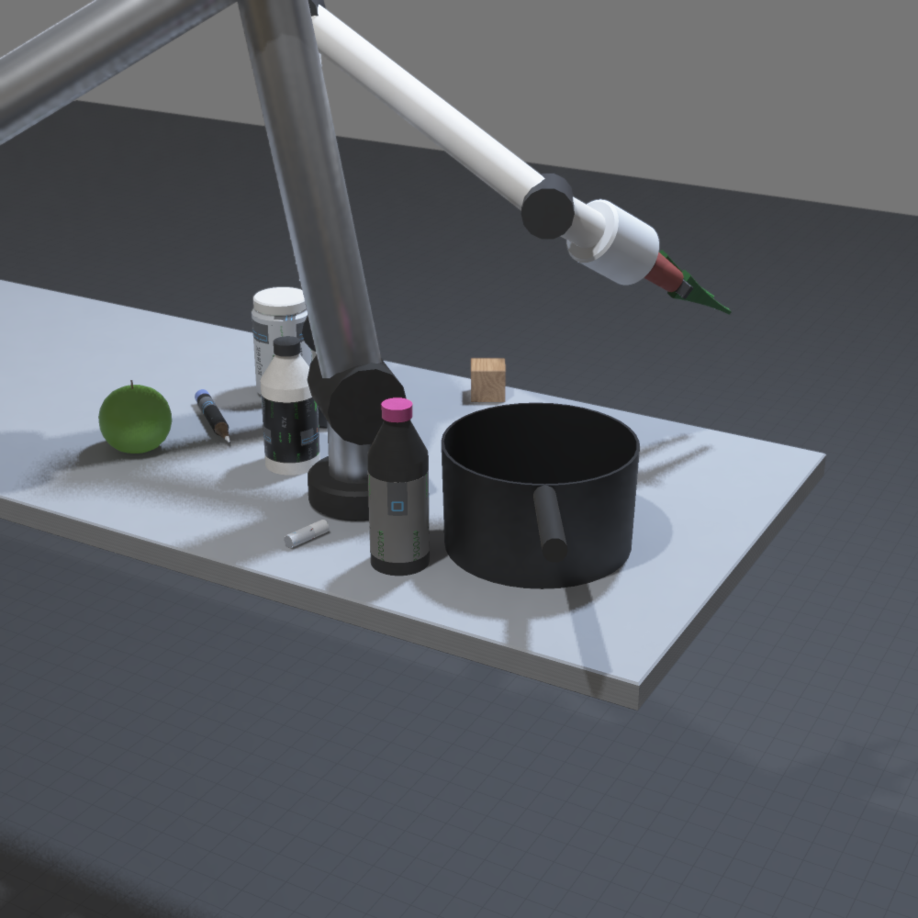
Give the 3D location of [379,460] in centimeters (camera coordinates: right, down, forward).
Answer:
(-7.7, 0.1, 149.6)

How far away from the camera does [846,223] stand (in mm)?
5688

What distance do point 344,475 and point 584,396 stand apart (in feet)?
8.569

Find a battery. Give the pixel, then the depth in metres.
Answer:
(307, 533), 1.600 metres

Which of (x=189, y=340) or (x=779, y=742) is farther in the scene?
(x=779, y=742)

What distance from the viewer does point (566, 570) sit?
1.513m

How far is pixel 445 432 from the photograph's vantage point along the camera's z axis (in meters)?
1.577

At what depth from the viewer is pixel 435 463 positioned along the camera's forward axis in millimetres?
1780

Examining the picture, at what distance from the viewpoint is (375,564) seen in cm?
155.1

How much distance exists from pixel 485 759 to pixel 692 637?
4.288ft

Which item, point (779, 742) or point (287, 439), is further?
point (779, 742)

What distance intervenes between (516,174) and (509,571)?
40.7cm

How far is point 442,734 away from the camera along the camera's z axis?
9.167 feet

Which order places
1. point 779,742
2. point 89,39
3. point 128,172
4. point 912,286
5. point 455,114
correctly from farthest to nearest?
point 128,172, point 912,286, point 779,742, point 455,114, point 89,39

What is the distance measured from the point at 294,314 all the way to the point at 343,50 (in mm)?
368

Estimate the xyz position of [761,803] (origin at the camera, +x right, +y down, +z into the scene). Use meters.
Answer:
(0.511, 0.583, 2.615)

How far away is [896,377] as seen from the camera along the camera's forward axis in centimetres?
433.4

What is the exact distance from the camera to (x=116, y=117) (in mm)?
7239
